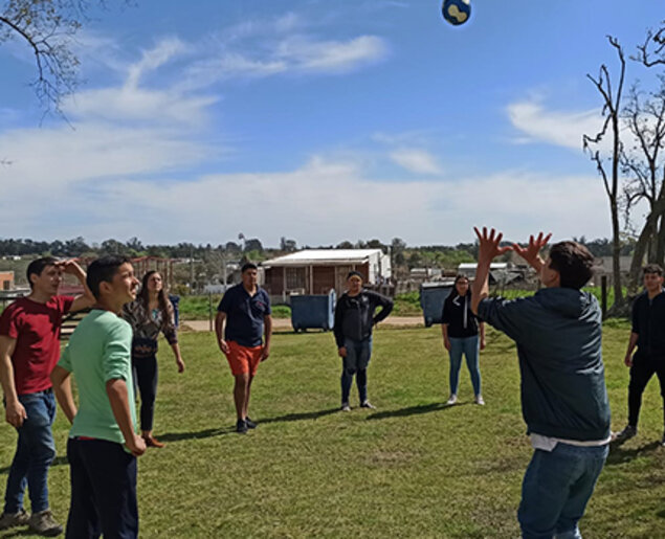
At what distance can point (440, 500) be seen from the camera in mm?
5164

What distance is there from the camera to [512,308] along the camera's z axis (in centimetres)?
317

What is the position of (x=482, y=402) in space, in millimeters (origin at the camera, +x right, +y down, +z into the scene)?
(2089, 1855, 8930)

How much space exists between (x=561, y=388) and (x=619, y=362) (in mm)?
10757

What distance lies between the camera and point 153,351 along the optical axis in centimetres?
675

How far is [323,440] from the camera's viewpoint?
7223 mm

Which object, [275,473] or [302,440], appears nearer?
[275,473]

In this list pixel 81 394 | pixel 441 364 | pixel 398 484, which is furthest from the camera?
pixel 441 364

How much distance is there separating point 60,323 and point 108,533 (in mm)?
2060

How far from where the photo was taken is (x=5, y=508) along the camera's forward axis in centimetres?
471

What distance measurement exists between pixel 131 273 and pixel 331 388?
24.4 feet

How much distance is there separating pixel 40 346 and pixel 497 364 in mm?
9911

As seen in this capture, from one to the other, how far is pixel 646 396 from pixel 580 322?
715cm

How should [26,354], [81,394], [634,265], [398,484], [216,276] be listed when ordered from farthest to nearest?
1. [216,276]
2. [634,265]
3. [398,484]
4. [26,354]
5. [81,394]

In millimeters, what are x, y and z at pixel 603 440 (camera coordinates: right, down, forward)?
(1323, 833, 3123)

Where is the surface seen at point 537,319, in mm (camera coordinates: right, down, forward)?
(991, 243, 3092)

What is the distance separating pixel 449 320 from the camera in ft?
29.5

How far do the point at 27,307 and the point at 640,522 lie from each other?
463 cm

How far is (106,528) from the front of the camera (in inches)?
122

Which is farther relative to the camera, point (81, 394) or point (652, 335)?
point (652, 335)

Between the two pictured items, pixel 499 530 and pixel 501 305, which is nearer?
pixel 501 305

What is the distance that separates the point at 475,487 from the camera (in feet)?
18.0

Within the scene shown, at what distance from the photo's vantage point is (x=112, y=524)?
309cm
